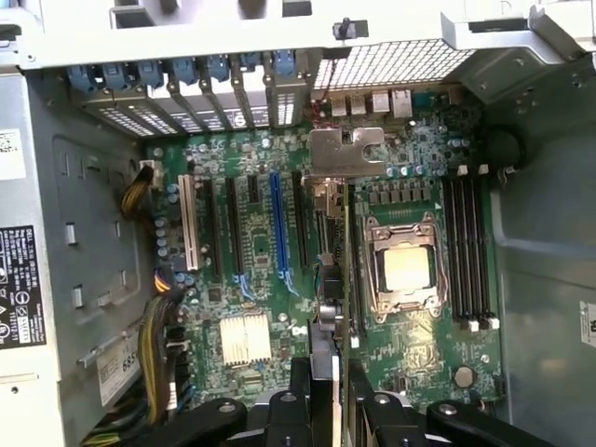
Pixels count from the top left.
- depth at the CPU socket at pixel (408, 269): 0.343 meters
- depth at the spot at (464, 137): 0.350 meters
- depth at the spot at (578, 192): 0.248 meters
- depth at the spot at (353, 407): 0.103 meters
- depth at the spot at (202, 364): 0.343 meters
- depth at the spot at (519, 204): 0.317 meters
